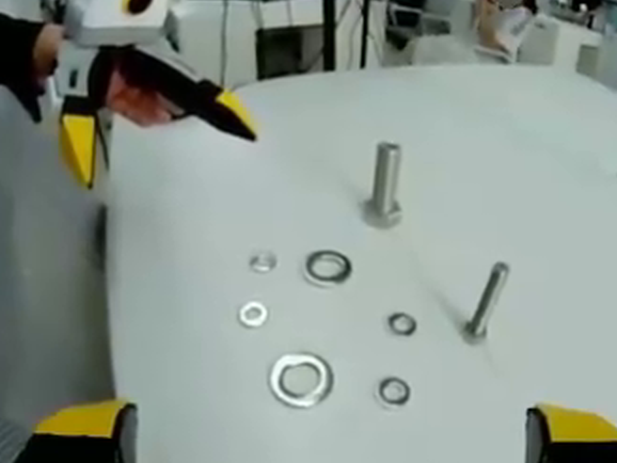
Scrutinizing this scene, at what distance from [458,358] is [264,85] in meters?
0.56

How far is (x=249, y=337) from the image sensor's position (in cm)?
24.0

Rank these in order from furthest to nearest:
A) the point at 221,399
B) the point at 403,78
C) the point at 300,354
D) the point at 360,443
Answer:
the point at 403,78 > the point at 300,354 > the point at 221,399 > the point at 360,443

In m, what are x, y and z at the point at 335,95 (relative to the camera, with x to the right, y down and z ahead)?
(0.042, -0.214, 0.601)

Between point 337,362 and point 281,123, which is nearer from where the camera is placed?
point 337,362

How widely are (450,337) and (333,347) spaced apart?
0.07m

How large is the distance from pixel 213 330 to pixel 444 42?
7.925 feet

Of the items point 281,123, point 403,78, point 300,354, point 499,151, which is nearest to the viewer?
point 300,354

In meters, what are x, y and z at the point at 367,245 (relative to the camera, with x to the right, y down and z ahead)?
(0.046, 0.011, 0.307)

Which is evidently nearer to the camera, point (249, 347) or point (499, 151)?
point (249, 347)

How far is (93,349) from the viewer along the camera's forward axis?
243 millimetres

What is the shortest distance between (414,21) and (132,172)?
2.78m

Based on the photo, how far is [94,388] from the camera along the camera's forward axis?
0.720 feet

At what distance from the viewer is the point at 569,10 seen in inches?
108.27

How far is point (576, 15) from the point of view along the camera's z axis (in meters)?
2.70

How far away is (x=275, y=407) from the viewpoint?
7.92 inches

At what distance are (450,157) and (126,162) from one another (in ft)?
1.24

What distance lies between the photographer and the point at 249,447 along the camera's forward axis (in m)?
0.18

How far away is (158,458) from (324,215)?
0.23 m

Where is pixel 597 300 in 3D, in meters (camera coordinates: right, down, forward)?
(0.226, 0.053, 0.251)

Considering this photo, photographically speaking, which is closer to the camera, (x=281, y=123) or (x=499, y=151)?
(x=499, y=151)

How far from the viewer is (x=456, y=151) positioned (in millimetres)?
443

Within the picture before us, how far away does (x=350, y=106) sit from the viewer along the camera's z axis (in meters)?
0.56
